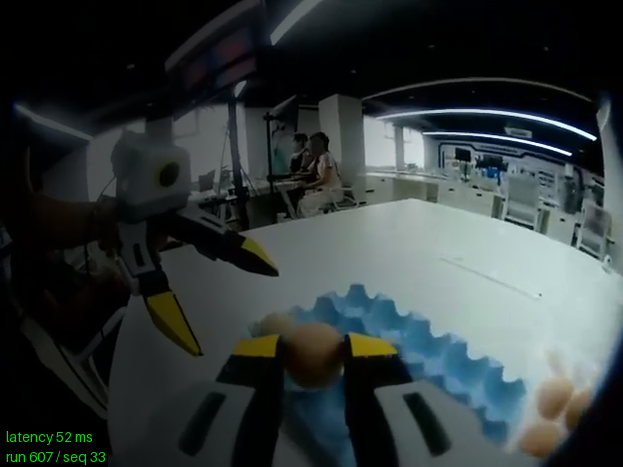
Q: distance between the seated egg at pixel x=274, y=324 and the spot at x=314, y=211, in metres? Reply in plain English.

The distance is about 2.04 meters.

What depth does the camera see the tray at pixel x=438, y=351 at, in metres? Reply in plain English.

I'd estimate 0.14 meters.

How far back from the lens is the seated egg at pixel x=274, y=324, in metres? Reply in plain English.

Depth: 0.16 meters.

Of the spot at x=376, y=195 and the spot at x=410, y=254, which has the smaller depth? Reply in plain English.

Should be the spot at x=410, y=254.

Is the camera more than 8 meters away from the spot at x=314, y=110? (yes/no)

No

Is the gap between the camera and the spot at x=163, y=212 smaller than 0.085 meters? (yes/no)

No

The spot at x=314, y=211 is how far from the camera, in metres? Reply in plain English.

2.17 meters from the camera.

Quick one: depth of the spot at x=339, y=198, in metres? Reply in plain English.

Roughly 2.19 meters from the viewpoint.

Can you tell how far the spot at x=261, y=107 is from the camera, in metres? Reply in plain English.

It's about 3.77 meters away.

